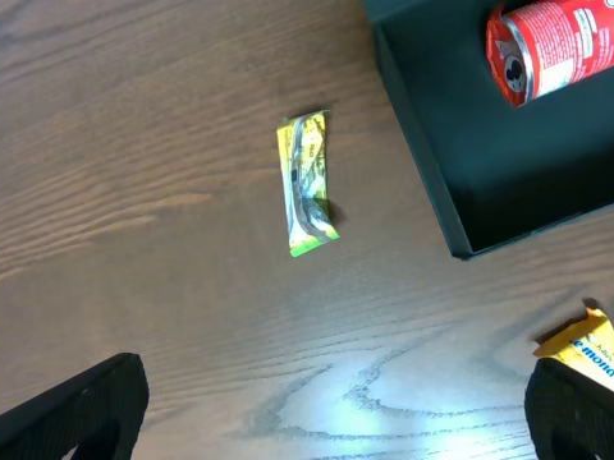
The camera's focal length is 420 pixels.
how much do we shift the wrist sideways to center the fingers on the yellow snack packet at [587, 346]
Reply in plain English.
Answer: Something like 19.3 centimeters right.
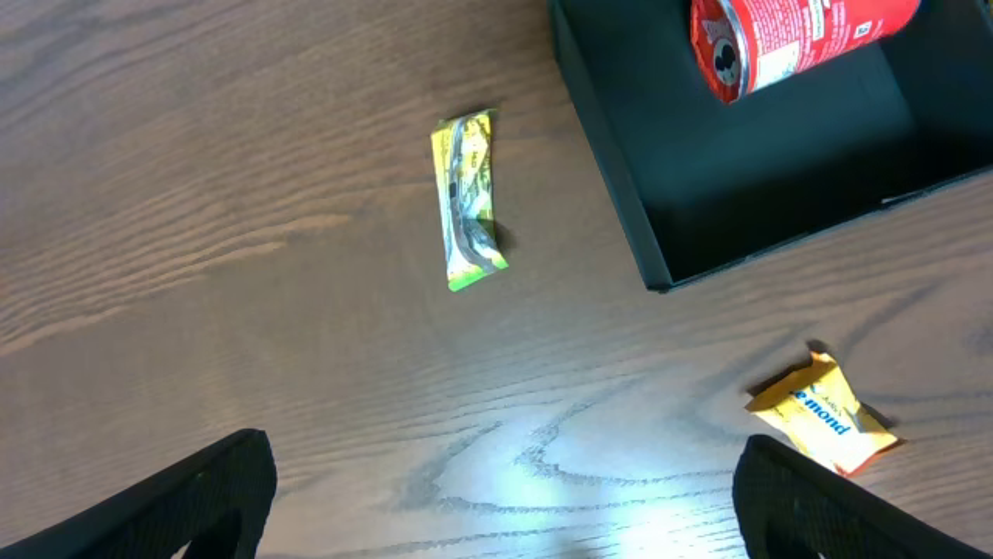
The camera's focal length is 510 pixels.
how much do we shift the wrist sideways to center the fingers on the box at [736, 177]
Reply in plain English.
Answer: Something like 16.0 centimeters right.
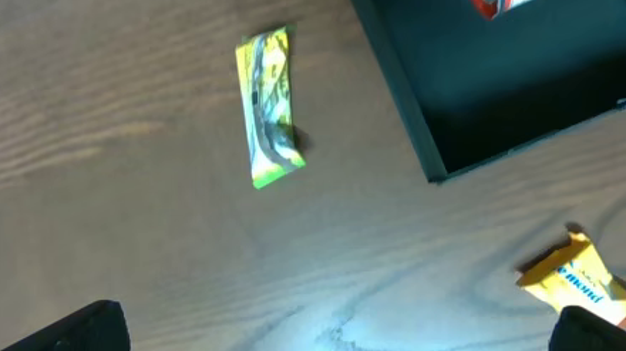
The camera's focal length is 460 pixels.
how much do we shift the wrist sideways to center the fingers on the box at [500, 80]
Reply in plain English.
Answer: Something like 13.0 centimeters right.
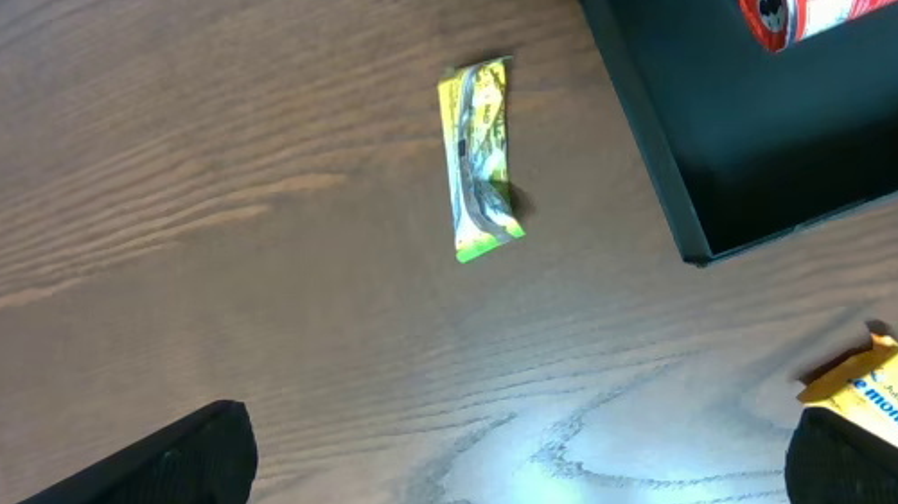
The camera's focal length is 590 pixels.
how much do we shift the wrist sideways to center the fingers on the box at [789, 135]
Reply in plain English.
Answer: Something like 16.3 centimeters right.
